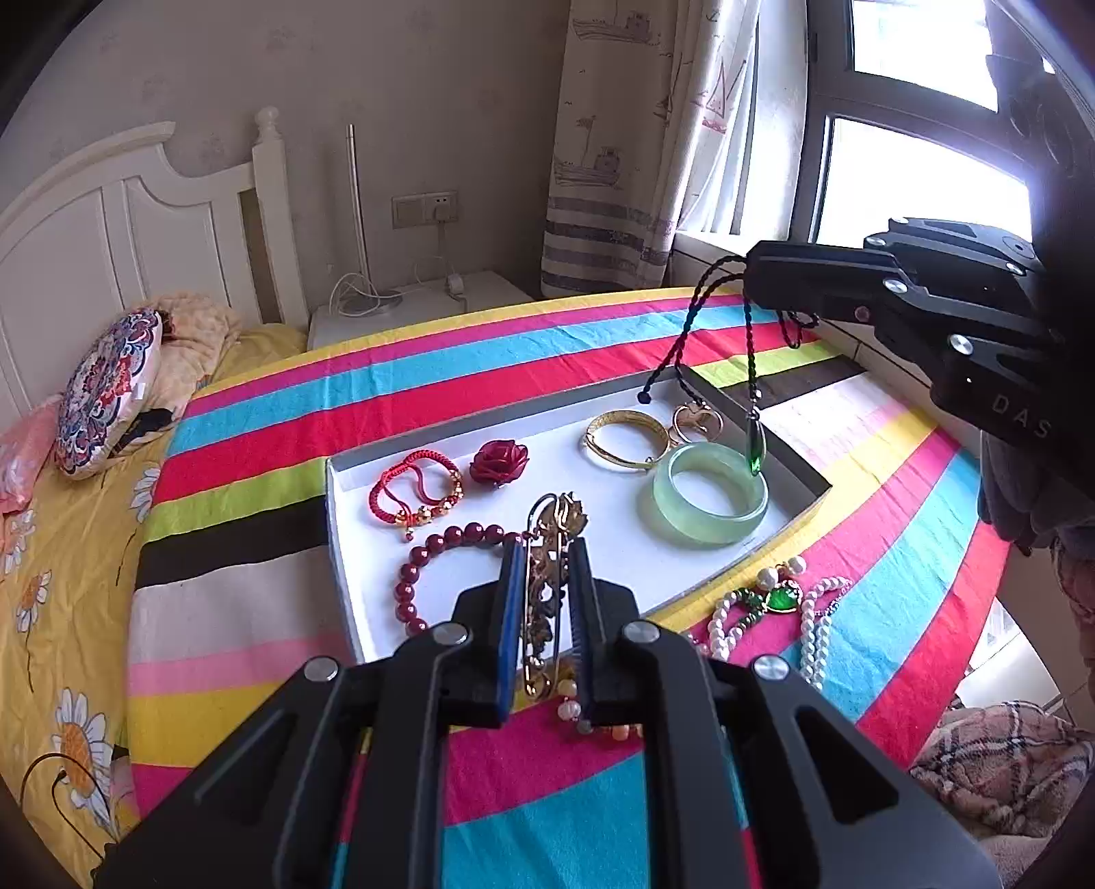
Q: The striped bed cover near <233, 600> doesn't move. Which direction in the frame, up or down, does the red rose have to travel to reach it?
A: down
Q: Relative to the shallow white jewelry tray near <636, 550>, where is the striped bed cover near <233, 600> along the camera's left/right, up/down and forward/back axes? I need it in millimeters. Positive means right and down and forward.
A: (-241, +33, -43)
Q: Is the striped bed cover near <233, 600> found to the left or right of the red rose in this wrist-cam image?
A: left
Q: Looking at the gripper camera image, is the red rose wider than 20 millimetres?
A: Yep.
